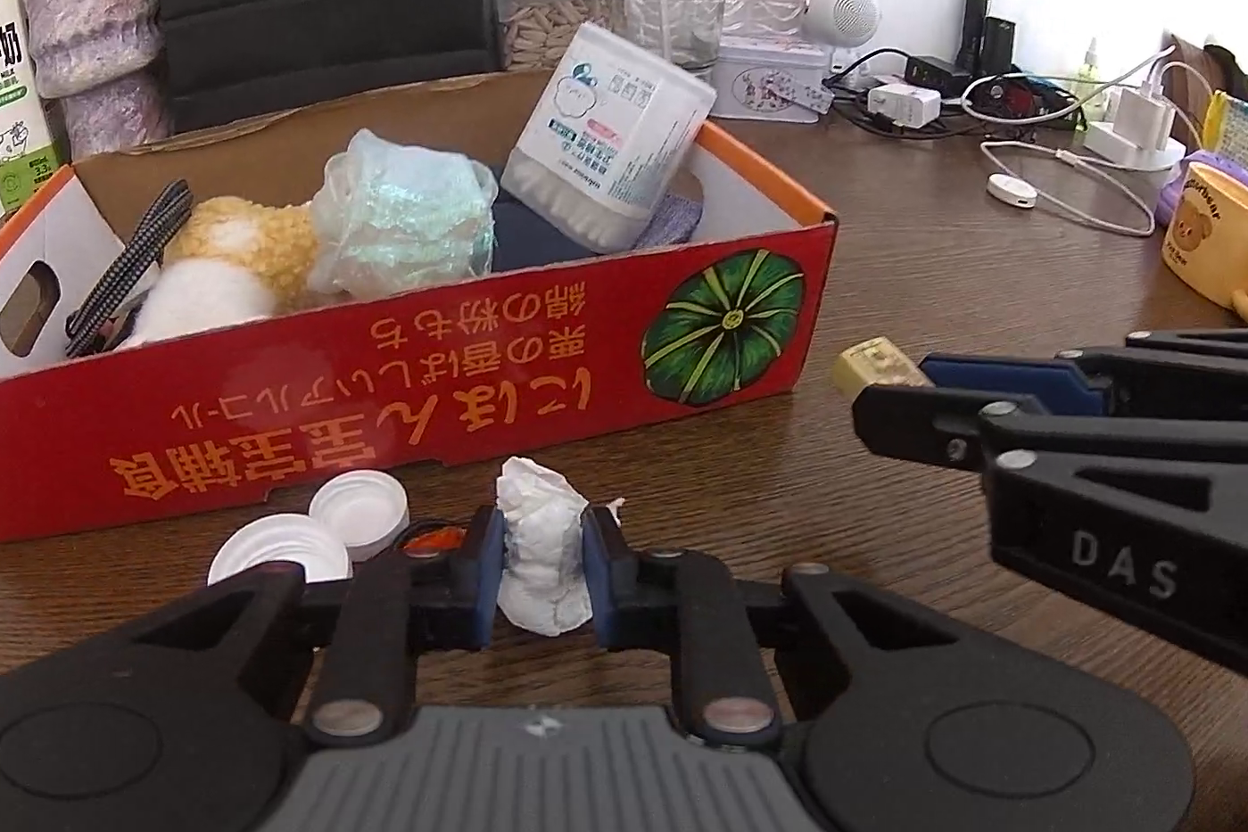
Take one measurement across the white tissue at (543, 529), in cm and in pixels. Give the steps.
True size: about 3.8 cm
Opposite edges: (542, 468), (545, 635)
Size in the image = sqrt((545 - 542)^2 + (635 - 468)^2) = 167 px
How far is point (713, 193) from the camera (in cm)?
26.5
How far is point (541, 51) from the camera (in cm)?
48.2
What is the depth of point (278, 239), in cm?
23.8
